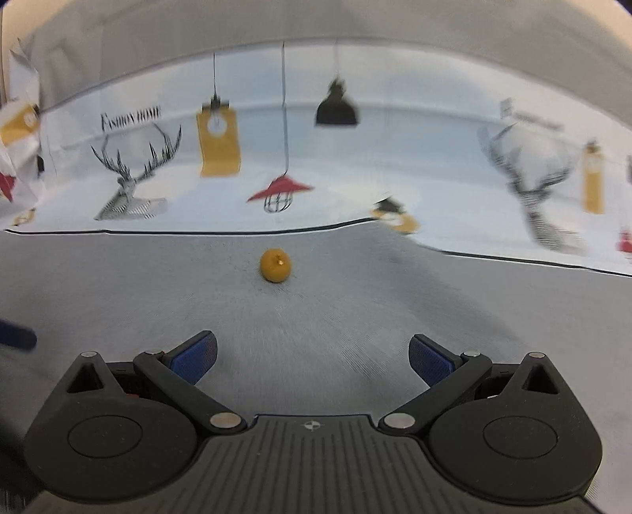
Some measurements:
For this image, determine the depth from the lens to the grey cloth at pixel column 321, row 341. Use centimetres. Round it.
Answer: 21 centimetres
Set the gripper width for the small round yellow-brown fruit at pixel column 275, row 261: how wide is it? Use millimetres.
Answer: 26 millimetres
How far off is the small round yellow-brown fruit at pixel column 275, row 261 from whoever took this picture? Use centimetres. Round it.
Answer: 24 centimetres
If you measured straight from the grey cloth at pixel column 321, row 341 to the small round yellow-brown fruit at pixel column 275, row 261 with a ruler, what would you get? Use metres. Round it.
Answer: 0.08 metres
